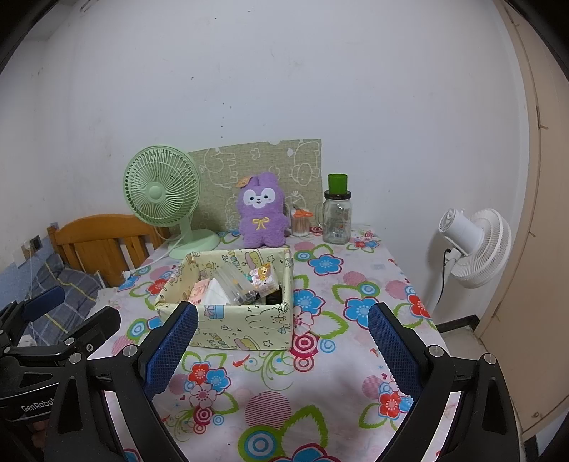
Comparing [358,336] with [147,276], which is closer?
[358,336]

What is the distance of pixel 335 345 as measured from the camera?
294 millimetres

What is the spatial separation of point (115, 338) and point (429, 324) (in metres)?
0.590

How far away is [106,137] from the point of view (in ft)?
1.955

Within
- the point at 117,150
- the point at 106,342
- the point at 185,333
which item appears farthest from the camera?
the point at 117,150

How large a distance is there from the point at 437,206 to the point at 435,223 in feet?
0.222

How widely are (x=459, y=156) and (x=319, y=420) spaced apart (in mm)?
891

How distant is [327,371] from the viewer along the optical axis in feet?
0.835

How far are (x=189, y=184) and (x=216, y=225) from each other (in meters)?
0.272

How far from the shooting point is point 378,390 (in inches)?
8.35

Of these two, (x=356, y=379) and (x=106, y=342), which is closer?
(x=356, y=379)

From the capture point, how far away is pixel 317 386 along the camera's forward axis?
9.20 inches

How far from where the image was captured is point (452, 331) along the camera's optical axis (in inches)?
37.55

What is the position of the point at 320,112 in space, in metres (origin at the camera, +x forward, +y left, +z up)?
(0.585, -0.108, 0.357)

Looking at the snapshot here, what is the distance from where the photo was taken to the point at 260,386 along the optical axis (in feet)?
0.779

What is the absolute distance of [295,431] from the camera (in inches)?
6.87

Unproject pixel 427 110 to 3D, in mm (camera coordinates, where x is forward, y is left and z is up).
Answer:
(546, -483, 416)

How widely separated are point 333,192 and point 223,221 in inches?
15.24

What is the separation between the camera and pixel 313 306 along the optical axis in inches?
14.96

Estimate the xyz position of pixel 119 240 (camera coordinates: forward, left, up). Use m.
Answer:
(0.761, 0.720, -0.031)

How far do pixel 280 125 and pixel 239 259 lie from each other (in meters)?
0.431

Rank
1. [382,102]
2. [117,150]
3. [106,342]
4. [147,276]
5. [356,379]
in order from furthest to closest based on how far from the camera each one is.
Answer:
[117,150] > [382,102] > [147,276] > [106,342] > [356,379]
